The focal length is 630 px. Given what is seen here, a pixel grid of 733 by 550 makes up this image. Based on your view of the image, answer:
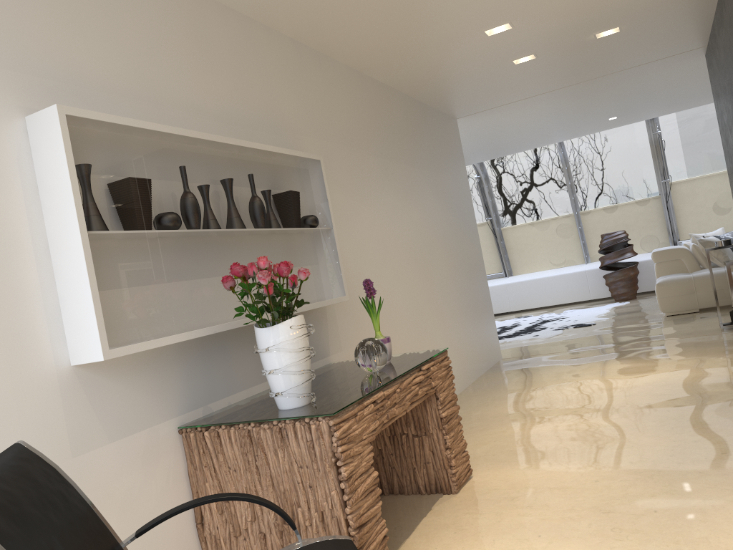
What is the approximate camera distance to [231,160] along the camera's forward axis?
3115 millimetres

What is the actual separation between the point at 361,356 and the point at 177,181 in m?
1.21

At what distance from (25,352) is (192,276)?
0.74 metres

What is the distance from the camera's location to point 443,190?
6.63 m

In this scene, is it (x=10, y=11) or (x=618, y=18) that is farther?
(x=618, y=18)

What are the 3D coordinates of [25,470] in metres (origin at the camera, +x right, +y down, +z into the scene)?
(-0.89, 0.51, 1.65)

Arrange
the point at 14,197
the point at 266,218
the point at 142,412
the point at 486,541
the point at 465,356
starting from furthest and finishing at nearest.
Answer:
the point at 465,356 > the point at 266,218 > the point at 486,541 > the point at 142,412 > the point at 14,197

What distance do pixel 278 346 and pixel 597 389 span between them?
11.3ft

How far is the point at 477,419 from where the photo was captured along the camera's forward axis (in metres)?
4.92

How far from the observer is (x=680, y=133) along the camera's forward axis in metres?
11.1

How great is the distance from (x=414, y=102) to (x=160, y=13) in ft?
11.7

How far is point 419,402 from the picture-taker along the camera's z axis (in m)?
3.17

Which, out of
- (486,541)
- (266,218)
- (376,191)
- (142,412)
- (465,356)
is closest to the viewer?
(142,412)

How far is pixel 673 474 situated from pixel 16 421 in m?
2.90

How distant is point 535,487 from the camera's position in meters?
3.30

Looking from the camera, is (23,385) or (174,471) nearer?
(23,385)

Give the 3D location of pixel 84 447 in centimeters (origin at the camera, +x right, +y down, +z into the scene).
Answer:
(-102, 62, 230)

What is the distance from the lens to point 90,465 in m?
2.31

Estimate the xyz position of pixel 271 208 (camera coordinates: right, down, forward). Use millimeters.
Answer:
(-502, -350, 3359)

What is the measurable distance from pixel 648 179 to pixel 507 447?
9106 millimetres

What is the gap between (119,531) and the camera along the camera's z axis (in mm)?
2371

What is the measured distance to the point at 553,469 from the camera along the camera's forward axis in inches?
138

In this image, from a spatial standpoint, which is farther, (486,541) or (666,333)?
(666,333)
